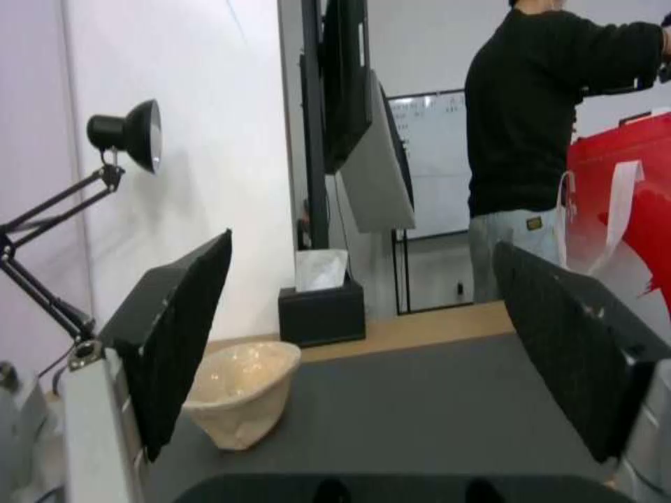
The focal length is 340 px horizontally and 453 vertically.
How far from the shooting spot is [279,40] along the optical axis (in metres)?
0.915

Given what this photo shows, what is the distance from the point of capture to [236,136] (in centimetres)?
91.4

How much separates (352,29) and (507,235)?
0.799 metres

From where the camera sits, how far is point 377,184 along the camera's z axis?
205.6cm

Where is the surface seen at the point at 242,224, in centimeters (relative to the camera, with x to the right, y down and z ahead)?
(-24.7, -6.2, 92.2)

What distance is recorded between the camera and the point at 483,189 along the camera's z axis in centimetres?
135.5

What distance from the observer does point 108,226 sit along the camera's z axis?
35.44 inches

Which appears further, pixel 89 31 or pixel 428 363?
pixel 89 31

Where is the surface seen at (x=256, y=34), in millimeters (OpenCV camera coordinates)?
(-206, -442, 906)

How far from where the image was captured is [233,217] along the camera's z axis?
920 millimetres

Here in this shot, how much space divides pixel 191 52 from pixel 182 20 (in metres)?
0.066

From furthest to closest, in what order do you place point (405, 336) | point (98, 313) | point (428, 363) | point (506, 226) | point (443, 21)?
point (443, 21), point (506, 226), point (98, 313), point (405, 336), point (428, 363)

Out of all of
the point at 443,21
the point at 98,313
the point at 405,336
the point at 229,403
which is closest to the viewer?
the point at 229,403

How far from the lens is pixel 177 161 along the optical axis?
0.907 meters

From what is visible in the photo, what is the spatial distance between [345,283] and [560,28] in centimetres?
102.0

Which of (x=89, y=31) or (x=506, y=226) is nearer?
(x=89, y=31)

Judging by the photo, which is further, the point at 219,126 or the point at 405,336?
the point at 219,126

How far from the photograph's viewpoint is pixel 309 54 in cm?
103.3

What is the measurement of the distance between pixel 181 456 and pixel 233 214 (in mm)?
555

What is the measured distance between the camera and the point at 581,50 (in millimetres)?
1109

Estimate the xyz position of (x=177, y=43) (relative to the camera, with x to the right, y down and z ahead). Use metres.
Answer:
(-0.412, -0.419, 0.893)

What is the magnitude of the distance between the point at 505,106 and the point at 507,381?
0.992 metres

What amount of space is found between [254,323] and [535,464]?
0.718m
